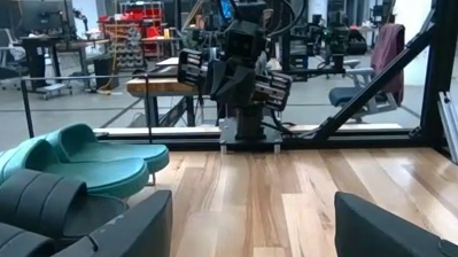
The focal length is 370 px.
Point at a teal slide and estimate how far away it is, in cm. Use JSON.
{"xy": [78, 147], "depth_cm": 56.2}
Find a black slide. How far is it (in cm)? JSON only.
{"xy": [43, 203], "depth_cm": 35.0}
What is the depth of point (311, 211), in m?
0.513
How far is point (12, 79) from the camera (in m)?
5.063
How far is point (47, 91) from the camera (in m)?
4.835
